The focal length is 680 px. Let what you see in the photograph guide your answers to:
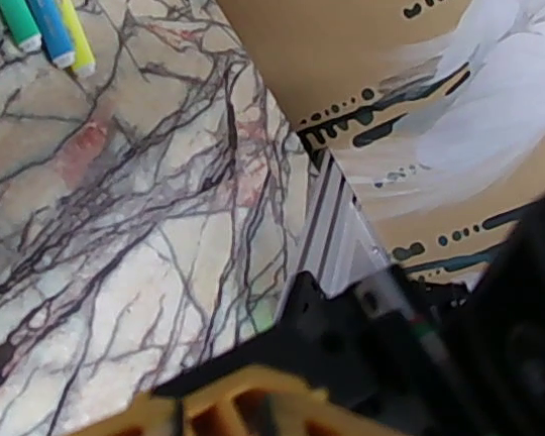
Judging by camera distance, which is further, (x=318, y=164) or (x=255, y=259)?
(x=318, y=164)

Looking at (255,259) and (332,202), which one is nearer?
(255,259)

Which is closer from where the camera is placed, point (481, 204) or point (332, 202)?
point (332, 202)

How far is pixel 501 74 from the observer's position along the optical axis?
0.700 m

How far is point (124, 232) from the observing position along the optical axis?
415 millimetres

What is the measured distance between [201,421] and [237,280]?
37.0cm

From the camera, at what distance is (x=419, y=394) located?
0.151 metres

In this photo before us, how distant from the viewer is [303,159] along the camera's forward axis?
706 millimetres

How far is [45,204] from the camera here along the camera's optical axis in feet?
1.183

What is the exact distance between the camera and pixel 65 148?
38.9cm

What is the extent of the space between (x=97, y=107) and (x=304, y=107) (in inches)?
14.55

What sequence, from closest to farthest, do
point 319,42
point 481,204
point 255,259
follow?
point 255,259
point 319,42
point 481,204

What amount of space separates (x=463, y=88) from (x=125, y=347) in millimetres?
495

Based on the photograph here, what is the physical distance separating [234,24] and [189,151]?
0.262 m

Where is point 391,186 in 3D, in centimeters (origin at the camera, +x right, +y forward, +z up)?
(14.1, 80.1, 3.6)

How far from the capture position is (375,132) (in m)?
0.765

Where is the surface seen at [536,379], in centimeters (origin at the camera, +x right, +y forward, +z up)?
(4.1, 9.7, -2.7)

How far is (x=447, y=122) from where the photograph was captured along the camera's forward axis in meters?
0.744

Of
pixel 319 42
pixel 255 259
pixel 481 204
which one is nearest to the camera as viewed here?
pixel 255 259

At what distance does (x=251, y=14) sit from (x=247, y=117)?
0.157 metres

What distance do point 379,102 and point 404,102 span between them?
2.8 centimetres

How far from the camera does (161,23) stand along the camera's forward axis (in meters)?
0.539

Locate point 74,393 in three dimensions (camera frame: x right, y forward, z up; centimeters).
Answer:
(-10.1, 33.6, -9.5)
